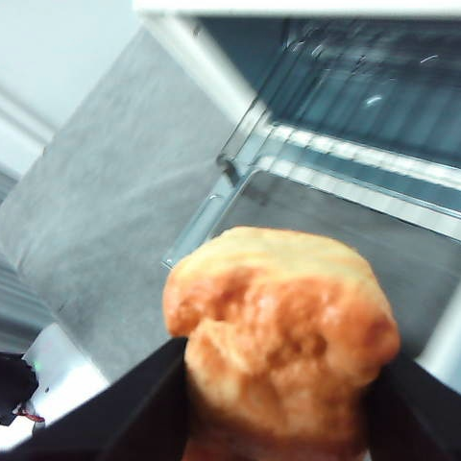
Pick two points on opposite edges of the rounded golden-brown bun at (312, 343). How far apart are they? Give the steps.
True size ≈ 4.4 cm
Edges: (186, 343), (400, 343)
Size in pixels = 400 - 186 = 214 px
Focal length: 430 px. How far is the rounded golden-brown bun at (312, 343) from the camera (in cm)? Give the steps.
Depth = focal length × true size / size in pixels = 430 × 4.4 / 214 = 8.8 cm
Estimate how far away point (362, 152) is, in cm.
35.5
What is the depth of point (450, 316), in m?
0.31
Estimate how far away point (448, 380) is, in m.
0.29
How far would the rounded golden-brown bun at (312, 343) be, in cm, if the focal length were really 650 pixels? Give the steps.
Depth = focal length × true size / size in pixels = 650 × 4.4 / 214 = 13.4 cm
